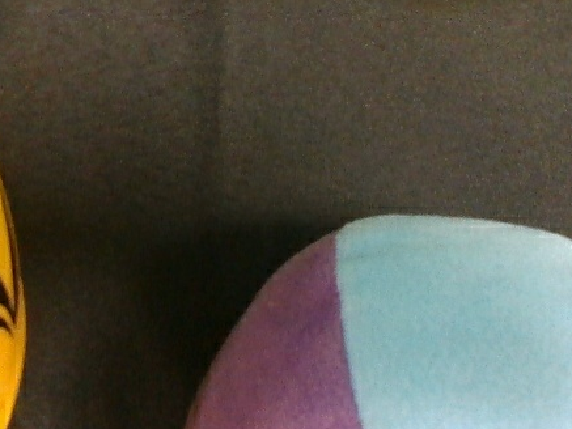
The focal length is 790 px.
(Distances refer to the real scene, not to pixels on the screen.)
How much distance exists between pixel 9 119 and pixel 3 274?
75 mm

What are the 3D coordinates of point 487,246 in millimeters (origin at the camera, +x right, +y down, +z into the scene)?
(37, 6, 148)

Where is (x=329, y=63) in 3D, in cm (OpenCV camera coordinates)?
(1.2, -4.1, 21.9)

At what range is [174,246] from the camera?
218 mm

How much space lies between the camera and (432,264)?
0.470 feet

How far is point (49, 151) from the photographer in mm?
217

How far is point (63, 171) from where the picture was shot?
0.713 ft

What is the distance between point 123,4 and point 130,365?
99mm

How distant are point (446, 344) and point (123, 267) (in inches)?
4.41

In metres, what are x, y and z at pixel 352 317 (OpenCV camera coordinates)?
(0.012, 0.018, 0.138)

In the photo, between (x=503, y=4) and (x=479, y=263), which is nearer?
(x=479, y=263)

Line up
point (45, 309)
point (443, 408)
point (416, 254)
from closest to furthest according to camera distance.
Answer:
point (443, 408) < point (416, 254) < point (45, 309)

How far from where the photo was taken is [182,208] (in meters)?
0.218

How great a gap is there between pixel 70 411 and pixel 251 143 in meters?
0.089

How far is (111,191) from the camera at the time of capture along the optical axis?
21.8cm

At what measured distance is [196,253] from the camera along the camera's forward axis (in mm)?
218

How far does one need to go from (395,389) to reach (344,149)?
0.103m

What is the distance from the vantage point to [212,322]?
0.716ft

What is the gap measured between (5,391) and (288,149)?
9.8 centimetres

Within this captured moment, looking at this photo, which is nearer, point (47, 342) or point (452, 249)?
point (452, 249)

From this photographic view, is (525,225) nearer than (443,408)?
No

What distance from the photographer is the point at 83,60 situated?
21.7 centimetres

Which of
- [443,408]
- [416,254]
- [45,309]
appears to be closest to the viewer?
[443,408]
